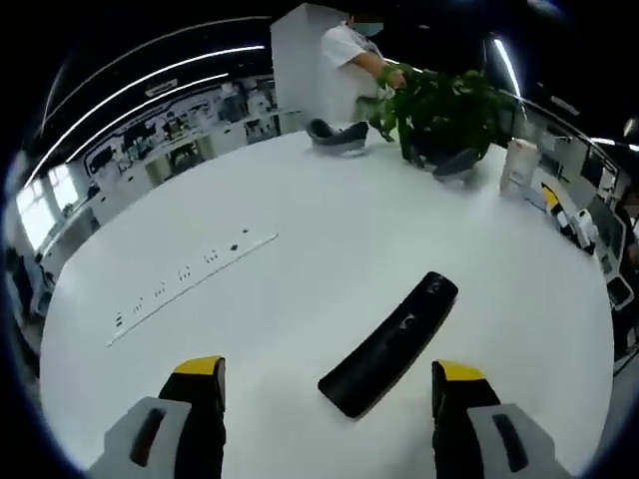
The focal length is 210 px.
* **which nearer the surface at 179,342 vs the surface at 190,275:** the surface at 179,342
* **potted plant position in the image:** 439,115
* **white power strip position in the image:** 187,280
* **line length the surface at 183,297 to the surface at 285,422:** 18.1 centimetres
